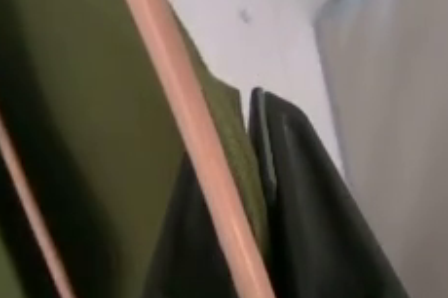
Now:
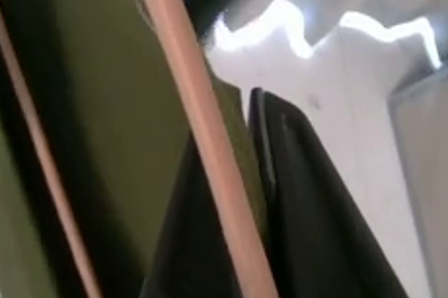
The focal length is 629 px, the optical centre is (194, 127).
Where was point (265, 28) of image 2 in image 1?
out of view
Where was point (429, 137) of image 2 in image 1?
[349, 52]
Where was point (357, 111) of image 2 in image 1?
[283, 28]
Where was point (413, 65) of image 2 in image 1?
out of view
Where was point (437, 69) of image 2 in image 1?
out of view
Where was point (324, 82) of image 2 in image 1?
out of view
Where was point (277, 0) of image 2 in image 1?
out of view
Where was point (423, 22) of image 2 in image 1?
out of view
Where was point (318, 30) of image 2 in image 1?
out of view
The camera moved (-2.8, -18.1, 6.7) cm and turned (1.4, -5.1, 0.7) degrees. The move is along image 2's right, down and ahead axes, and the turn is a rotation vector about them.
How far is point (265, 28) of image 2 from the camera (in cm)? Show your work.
Match in image 1: out of view, so can't triangulate
Depth: about 147.1 cm
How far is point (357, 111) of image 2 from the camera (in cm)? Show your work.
Match in image 1: (283, 28)
Lens distortion: small
Without the rotation = (283, 28) rotated by (-1.4, 5.1, -0.7) degrees = (339, 41)
Parallax in y = 41 - 111 = -70 px
Pixels from centre = 41 - 127 = -86 px
Depth = (focal length * move down - pixels from centre * move ahead) / parallax = (629 * (-18.1) - (-86) * 6.7) / (-70) = (-11384.9 - (-576.2)) / (-70) = -10808.7 / (-70) = 154.4 cm
